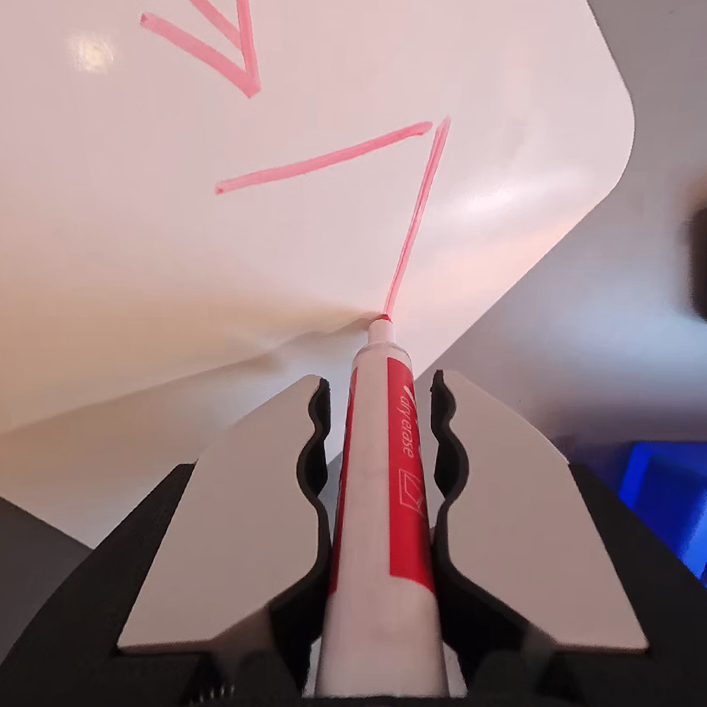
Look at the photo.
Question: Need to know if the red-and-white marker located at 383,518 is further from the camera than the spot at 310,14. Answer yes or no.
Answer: No.

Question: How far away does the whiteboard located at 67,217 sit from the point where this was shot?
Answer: ~13.6 cm.

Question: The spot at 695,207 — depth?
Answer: ~17.4 cm.

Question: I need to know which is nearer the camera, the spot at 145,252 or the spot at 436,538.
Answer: The spot at 436,538.

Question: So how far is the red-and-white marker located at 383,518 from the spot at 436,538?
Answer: ~0.9 cm.

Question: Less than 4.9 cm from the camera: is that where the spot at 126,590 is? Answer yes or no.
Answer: No.

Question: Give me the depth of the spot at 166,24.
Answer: ~13.1 cm.

